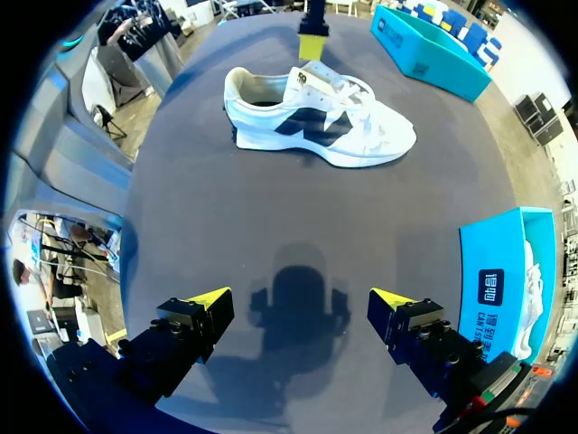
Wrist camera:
<question>Need the farther of pixel (422, 314) and pixel (281, 259) from the camera.</question>
<answer>pixel (281, 259)</answer>
<question>What distance is pixel (419, 137) from the camera at in cm? A rough figure will do. Say it as you would aloud.</question>
<answer>twenty-nine centimetres</answer>
<question>From this vantage point, how far off is pixel (250, 184) in cm? A rough figure will do. Say it as you would aloud.</question>
<answer>twenty-seven centimetres</answer>
<question>I'm trying to figure out how much farther back pixel (175, 82) is than pixel (196, 253). Any idea in cm? A rough figure will do. Say it as you would aloud.</question>
<answer>nine centimetres</answer>
